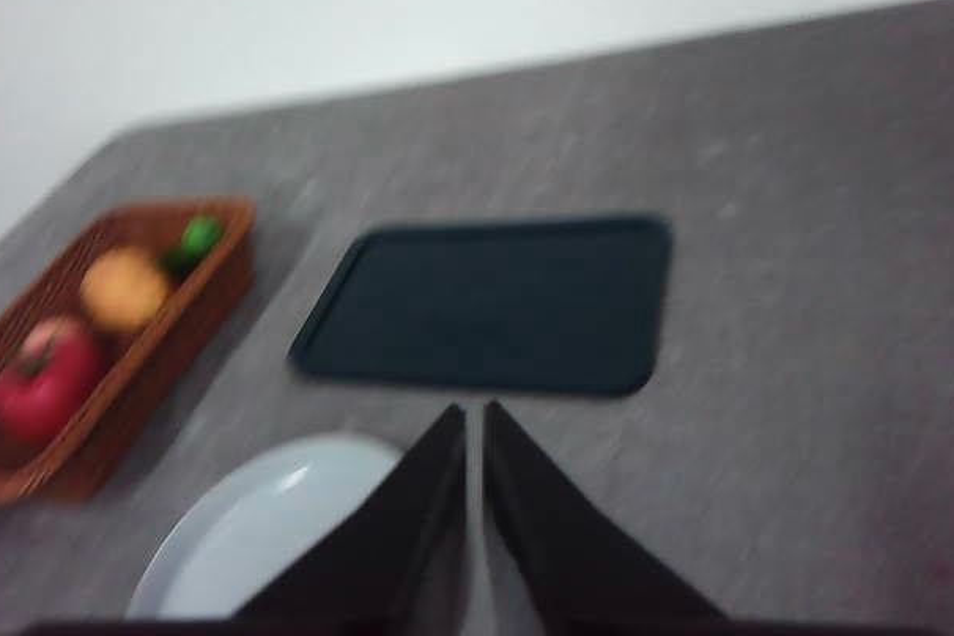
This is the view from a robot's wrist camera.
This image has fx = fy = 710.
1. Shift needed to aim at the pale grey plate seen at column 254, row 526, excluding any forward motion?
left: 131 mm, down: 236 mm
2. Estimate the distance from the camera to the flat black tray seen at column 490, row 304.
about 506 mm
3. At what distance from the camera does the pale grey plate seen at column 254, row 526 appear?
about 430 mm
4. From the jaws, how far left or right is the flat black tray seen at column 490, row 304?
right: 14 mm
